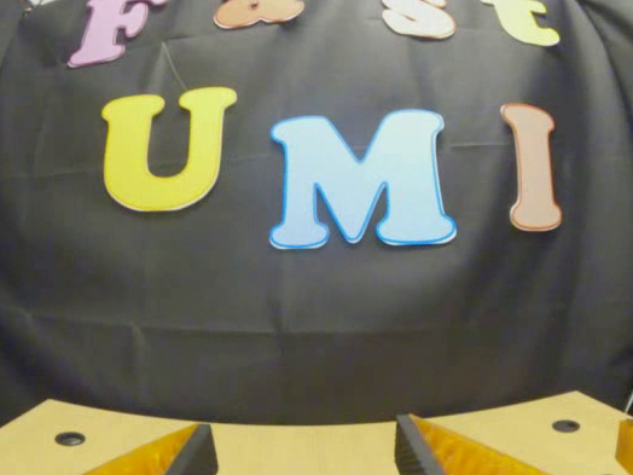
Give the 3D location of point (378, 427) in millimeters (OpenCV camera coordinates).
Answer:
(126, 424, 675)

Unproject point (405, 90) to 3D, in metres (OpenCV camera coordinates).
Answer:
(0.224, -0.422, 0.892)

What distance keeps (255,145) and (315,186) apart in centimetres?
17.7

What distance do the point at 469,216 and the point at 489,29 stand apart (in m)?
0.659

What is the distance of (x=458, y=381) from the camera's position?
0.818 meters

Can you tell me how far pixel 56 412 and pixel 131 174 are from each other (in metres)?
0.634

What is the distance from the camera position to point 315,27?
2.927 feet

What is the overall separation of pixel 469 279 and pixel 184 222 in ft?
2.184

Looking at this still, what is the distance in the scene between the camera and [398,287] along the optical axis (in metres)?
0.841

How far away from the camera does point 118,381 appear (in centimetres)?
78.2

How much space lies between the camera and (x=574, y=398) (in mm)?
702

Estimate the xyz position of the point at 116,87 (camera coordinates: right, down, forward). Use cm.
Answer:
(-51.5, -45.0, 84.2)

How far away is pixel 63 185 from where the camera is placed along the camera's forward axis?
810 millimetres

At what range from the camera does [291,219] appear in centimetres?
83.8

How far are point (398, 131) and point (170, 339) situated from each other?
2.486ft

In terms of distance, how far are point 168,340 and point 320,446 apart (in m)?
0.434

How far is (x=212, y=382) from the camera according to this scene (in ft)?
2.629

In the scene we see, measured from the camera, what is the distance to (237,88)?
0.865m
